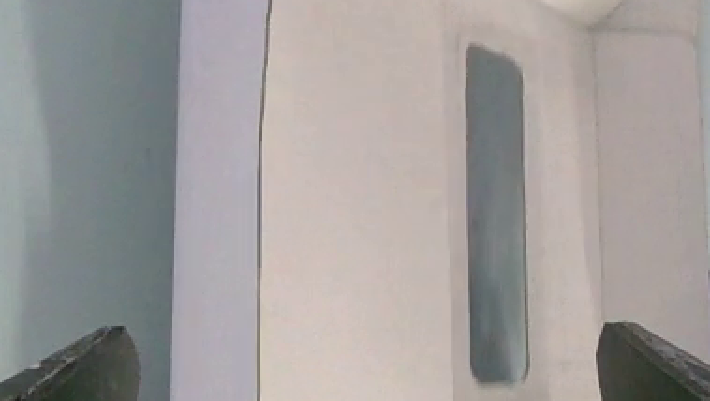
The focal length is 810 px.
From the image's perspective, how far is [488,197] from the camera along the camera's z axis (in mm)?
355

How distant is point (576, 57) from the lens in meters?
0.420

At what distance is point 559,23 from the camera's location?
410 millimetres

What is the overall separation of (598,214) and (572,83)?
0.229 feet

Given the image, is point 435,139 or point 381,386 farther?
point 435,139

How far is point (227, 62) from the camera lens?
0.231 m

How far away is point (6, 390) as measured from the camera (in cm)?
10.7

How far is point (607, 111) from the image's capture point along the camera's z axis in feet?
1.399

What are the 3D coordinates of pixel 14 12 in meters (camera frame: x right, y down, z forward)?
(-0.108, -0.060, 0.261)

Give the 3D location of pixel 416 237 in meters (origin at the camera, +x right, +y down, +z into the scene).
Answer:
(0.025, 0.015, 0.318)

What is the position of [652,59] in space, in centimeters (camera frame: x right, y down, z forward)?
(15.4, -7.3, 41.7)

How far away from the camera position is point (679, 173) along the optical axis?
0.403m

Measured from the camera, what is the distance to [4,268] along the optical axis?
0.256m

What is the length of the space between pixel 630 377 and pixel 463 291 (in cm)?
20.9

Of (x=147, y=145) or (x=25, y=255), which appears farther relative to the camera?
(x=147, y=145)

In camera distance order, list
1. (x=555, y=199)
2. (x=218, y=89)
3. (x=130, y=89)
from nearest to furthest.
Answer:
(x=218, y=89) → (x=130, y=89) → (x=555, y=199)

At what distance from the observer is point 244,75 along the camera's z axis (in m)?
0.225

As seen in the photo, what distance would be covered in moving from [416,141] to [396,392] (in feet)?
0.324

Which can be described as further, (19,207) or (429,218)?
(429,218)

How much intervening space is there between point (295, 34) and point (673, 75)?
0.226 meters

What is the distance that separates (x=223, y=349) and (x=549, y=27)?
0.856 ft

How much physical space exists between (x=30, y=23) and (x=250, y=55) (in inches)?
3.45

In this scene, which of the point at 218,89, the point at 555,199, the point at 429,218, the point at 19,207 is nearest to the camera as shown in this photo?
the point at 218,89
